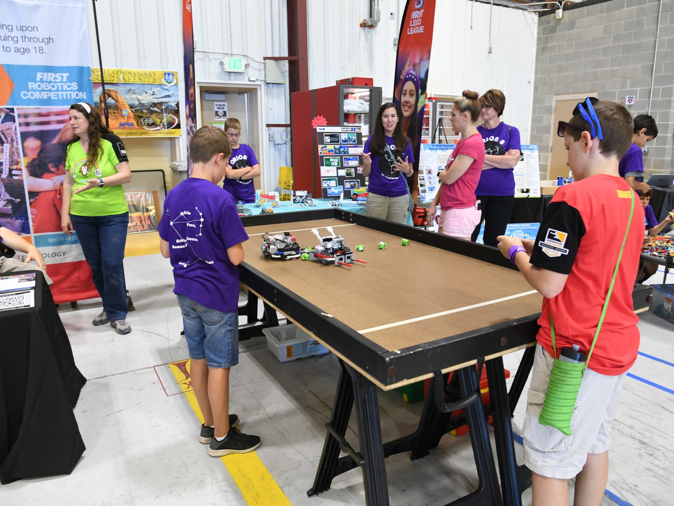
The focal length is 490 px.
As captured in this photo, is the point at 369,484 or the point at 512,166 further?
the point at 512,166

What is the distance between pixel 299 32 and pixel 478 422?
22.2ft

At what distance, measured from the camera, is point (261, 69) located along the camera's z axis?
291 inches

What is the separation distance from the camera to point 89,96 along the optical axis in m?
3.94

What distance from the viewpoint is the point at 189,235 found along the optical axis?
2.03 metres

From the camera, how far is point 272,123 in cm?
759

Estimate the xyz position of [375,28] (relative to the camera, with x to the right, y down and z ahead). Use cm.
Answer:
(64, -369, 811)

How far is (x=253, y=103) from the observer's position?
25.0 ft

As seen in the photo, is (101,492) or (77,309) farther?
(77,309)

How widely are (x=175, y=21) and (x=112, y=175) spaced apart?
402 centimetres

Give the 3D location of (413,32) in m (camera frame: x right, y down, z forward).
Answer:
(0.84, -2.43, 5.41)

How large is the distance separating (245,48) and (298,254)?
560 cm

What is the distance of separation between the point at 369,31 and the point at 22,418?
7.57 m

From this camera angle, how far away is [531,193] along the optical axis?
6.01 m

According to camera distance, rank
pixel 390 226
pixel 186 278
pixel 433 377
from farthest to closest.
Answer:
1. pixel 390 226
2. pixel 186 278
3. pixel 433 377

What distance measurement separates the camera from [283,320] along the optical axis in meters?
3.91

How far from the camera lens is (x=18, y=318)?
2.12 meters

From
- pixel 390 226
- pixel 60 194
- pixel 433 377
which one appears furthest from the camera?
pixel 60 194

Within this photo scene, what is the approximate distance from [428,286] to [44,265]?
2.16 m

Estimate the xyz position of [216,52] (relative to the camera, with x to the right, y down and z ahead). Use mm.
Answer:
(-1704, -2821, 7021)

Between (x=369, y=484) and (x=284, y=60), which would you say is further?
(x=284, y=60)

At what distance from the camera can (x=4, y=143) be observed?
3.75 meters

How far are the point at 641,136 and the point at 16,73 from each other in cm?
455
